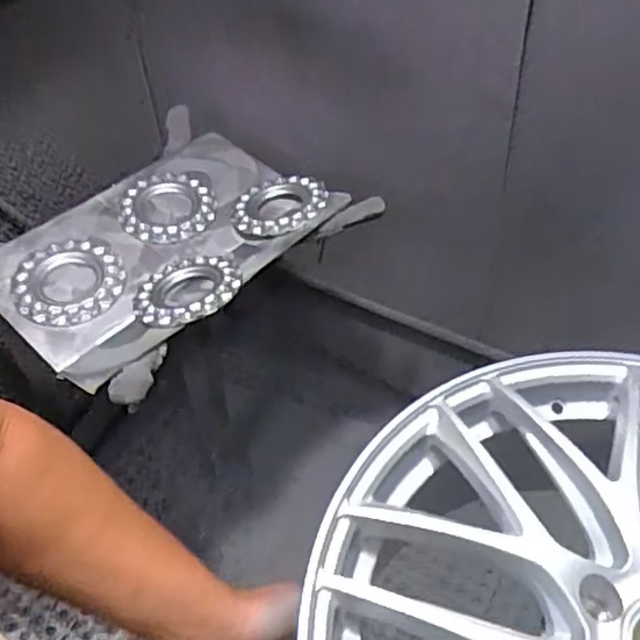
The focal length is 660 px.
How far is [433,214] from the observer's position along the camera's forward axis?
4.209 feet

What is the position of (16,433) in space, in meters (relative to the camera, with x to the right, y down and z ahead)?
(-0.206, 0.077, 0.452)

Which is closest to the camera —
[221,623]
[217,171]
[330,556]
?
[330,556]

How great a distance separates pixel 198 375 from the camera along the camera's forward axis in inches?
58.02

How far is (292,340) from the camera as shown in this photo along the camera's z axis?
1658mm

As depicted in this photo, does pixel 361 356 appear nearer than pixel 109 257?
No

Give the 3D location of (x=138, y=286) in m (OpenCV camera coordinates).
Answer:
(-0.282, -0.053, 1.024)

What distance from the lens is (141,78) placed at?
4.587 feet

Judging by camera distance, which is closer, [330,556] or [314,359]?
[330,556]

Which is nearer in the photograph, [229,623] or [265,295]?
[229,623]

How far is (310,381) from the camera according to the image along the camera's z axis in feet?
5.491

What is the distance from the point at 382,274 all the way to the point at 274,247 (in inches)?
18.20

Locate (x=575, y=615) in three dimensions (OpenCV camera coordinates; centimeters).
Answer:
(16.6, 19.1, 42.9)

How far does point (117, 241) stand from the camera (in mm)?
1093

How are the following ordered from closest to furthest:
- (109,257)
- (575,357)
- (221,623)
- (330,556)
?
(330,556), (221,623), (575,357), (109,257)

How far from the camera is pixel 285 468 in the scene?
1634 mm

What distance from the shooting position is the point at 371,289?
4.885 feet

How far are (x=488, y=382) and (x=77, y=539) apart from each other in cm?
33.6

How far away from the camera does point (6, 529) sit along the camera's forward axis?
0.448m

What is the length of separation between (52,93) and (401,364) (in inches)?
37.44

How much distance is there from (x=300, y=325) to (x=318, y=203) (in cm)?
58.7

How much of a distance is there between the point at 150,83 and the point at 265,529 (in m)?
1.048

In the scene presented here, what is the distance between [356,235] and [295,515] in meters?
0.687
